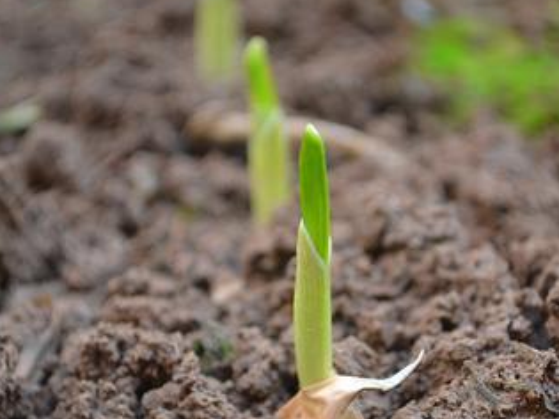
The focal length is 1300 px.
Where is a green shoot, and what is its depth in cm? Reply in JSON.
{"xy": [316, 320], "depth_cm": 31.2}
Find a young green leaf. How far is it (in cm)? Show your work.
Pixel: (314, 192)
Opposite edges: (309, 125), (327, 263)
Apparent size = √((327 - 309)² + (263 - 125)²) = 139 px
Real size ≈ 3.2 cm
Distance = focal length · real size / apparent size = 1300 · 3.2 / 139 = 29.9 cm
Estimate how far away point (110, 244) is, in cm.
43.8
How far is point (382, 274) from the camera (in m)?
0.383
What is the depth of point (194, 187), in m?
0.478
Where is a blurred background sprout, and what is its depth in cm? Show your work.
Pixel: (265, 137)
Opposite edges: (258, 38), (270, 219)
Apparent size = √((270 - 258)² + (219 - 38)²) = 181 px
Real size ≈ 6.1 cm
Distance = focal length · real size / apparent size = 1300 · 6.1 / 181 = 43.8 cm
